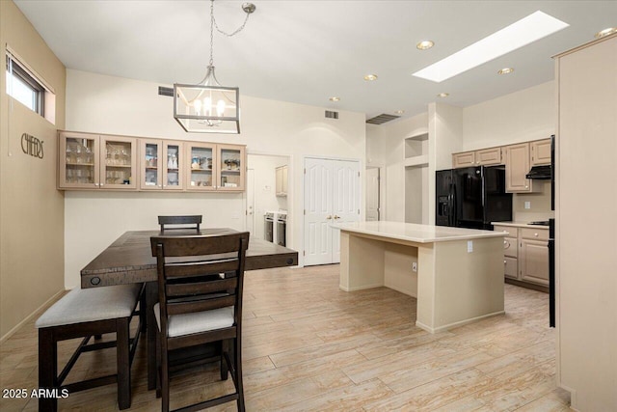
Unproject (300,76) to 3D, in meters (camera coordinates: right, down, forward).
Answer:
(-0.11, -1.79, 4.20)

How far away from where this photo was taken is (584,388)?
1.67 m

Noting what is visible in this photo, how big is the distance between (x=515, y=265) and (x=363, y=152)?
3.16 meters

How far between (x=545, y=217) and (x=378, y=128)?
11.9ft

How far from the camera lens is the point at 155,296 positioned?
184 cm

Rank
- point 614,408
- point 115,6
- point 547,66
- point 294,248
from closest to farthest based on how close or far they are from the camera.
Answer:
point 614,408
point 115,6
point 547,66
point 294,248

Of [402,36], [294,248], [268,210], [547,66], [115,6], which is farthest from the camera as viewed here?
[268,210]

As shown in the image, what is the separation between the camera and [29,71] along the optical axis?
3.04 metres

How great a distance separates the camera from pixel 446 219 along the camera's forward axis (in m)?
5.15

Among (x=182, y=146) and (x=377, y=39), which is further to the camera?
(x=182, y=146)

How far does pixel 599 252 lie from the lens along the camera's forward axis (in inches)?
63.0

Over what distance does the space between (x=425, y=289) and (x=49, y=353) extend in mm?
2730

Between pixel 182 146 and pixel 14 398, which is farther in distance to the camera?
pixel 182 146

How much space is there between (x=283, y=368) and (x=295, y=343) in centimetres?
39

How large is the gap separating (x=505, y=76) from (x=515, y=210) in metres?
2.07

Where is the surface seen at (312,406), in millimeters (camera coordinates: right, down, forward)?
(25, 1163, 1757)

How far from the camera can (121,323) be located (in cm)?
169

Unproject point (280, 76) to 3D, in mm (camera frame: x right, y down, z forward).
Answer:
(-393, -1785, 4188)

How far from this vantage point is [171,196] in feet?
14.7

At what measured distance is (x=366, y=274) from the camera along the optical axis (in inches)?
161

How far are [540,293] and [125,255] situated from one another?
186 inches

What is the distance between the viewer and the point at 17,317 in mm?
2781

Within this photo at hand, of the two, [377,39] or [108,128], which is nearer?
[377,39]
